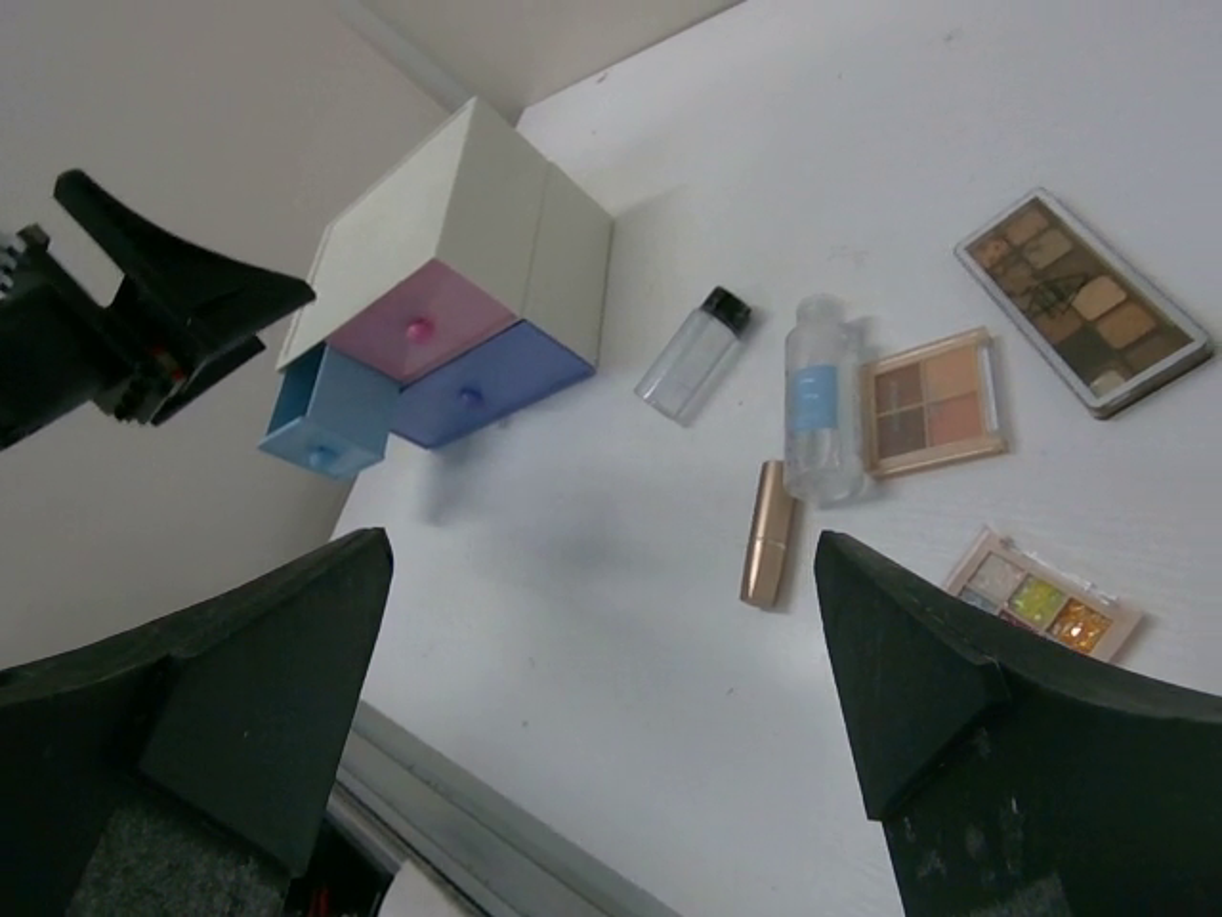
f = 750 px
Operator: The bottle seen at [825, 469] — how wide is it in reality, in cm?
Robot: Approximately 3.7 cm.
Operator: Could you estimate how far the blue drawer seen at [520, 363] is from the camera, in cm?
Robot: Around 59.9 cm.
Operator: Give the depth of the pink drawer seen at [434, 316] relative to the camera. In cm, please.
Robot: Approximately 55.7 cm.
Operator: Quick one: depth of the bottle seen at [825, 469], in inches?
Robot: 15.0 in from the camera.
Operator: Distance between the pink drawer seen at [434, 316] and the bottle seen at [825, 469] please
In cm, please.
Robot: My estimate is 32.1 cm.
